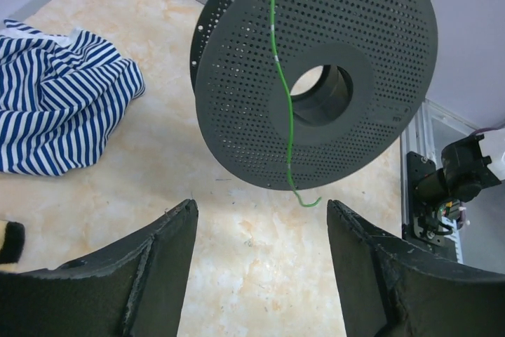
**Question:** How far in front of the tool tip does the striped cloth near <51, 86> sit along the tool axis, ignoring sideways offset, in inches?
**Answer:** 9 in

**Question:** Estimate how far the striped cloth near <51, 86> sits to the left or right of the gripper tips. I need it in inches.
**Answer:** left 10 in

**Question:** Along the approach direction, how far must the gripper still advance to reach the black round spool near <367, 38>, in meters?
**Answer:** 0.13 m

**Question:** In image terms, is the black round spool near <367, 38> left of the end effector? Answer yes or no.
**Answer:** no

